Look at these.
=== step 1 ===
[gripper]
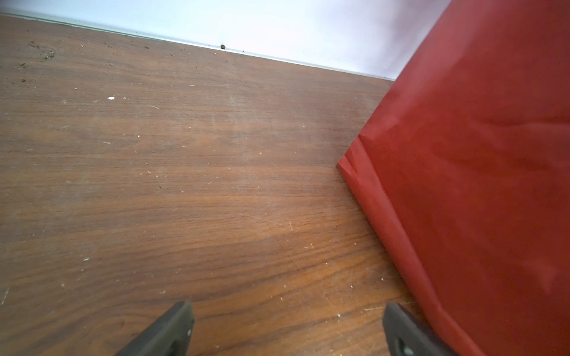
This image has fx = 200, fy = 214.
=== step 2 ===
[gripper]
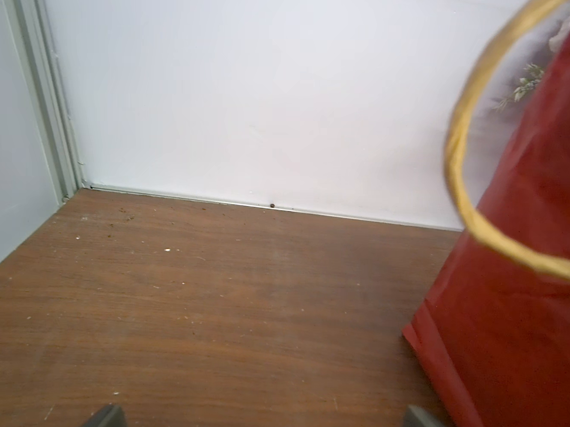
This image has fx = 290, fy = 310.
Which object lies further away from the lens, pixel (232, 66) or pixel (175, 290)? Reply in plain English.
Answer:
Between pixel (232, 66) and pixel (175, 290), the one lying at greater depth is pixel (232, 66).
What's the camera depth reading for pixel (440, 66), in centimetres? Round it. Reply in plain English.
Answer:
The distance from the camera to pixel (440, 66) is 46 centimetres.
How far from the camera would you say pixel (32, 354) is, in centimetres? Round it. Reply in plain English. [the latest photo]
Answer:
The distance from the camera to pixel (32, 354) comes out to 20 centimetres.
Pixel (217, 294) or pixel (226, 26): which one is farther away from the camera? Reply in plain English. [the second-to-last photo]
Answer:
Depth comparison of pixel (217, 294) and pixel (226, 26): the farther is pixel (226, 26).
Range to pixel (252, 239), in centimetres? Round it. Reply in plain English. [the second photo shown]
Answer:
The photo places pixel (252, 239) at a depth of 38 centimetres.
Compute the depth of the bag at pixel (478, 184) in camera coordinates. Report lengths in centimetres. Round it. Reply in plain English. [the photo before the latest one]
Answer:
From the look of it, the bag at pixel (478, 184) is 13 centimetres from the camera.
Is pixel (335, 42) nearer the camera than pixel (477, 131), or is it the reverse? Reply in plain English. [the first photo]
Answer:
Comparing pixel (335, 42) with pixel (477, 131), the nearer to the camera is pixel (477, 131).
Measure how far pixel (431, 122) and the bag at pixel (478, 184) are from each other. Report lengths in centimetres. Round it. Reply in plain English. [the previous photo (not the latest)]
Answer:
The vector from pixel (431, 122) to the bag at pixel (478, 184) has a length of 5 centimetres.
